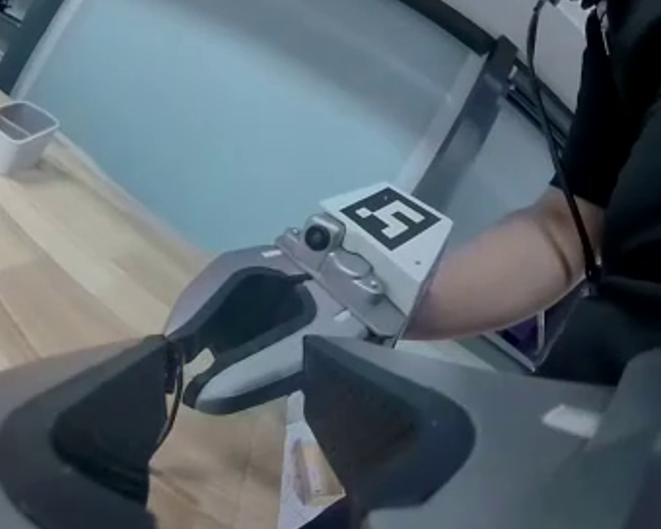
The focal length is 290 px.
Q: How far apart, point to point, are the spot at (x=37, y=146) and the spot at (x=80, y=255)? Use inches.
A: 8.9 in
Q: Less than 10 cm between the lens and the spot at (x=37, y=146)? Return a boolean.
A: false
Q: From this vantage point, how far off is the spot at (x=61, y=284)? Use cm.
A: 22.0 cm
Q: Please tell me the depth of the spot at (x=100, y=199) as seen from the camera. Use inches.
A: 16.4 in
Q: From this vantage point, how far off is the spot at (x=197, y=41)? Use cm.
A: 78.4 cm
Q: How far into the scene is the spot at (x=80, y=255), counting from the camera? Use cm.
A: 27.5 cm
